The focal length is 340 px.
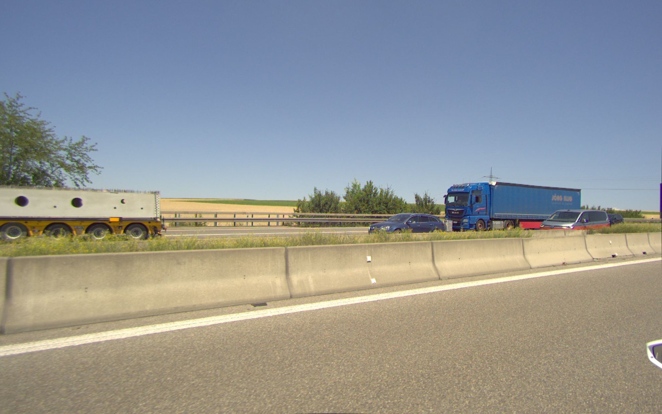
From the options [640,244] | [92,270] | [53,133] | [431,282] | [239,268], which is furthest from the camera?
[53,133]

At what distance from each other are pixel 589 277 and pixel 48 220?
18.1 metres

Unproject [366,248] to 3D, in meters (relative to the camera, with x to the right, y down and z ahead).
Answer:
(0.66, 0.75, 6.69)

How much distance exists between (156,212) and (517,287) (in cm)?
1448

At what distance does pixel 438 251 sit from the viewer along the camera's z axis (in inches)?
302

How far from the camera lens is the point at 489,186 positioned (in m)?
27.6

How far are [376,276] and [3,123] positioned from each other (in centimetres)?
2930

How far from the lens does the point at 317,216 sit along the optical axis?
28386mm

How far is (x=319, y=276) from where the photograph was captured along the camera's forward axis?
6036 millimetres

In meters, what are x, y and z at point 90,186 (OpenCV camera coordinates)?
(-10.13, -0.92, 14.14)

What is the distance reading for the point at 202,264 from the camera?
5.15m

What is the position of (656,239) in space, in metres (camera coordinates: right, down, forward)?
(13.62, 1.23, 14.32)

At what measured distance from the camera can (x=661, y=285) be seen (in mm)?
7053

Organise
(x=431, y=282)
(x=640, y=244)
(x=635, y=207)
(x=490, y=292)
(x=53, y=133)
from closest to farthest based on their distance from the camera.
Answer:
(x=490, y=292) < (x=431, y=282) < (x=640, y=244) < (x=53, y=133) < (x=635, y=207)

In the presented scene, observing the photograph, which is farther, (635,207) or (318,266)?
(635,207)

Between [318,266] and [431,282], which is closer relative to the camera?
[318,266]

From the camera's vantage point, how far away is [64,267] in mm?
4261

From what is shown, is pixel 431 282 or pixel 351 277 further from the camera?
pixel 431 282

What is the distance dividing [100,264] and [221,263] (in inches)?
61.0

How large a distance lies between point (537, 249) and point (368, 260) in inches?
243

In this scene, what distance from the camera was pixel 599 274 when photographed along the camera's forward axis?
813 cm

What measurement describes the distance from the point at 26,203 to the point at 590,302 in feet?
58.4

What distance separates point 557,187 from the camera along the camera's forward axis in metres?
32.4
